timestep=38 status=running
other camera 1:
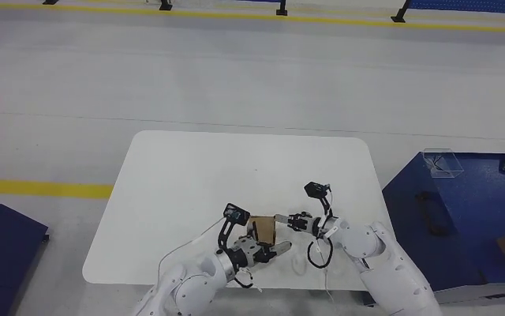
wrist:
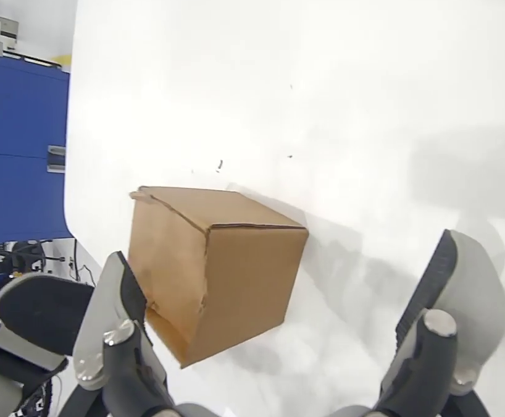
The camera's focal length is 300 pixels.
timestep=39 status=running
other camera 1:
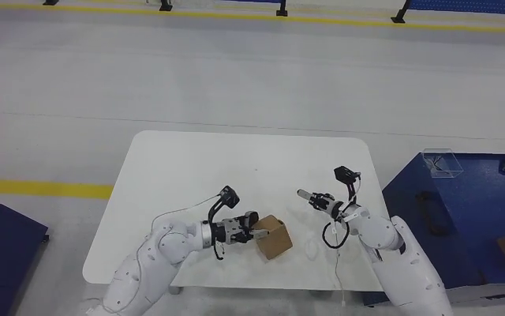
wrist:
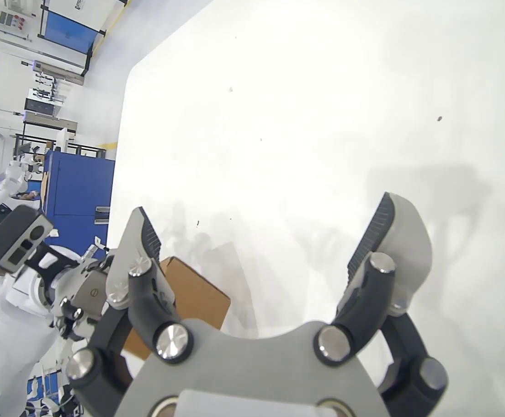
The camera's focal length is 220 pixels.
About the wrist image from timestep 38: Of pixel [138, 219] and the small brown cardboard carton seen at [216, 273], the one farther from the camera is pixel [138, 219].
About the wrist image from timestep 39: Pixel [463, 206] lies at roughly 14.2 cm from the camera.
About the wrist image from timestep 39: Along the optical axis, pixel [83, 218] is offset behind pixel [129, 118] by 56.5 cm.
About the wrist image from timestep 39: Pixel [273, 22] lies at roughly 26.0 cm from the camera.
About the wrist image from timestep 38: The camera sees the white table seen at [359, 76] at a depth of 17.5 cm.
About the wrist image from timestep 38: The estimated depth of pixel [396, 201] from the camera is 15.7 cm.
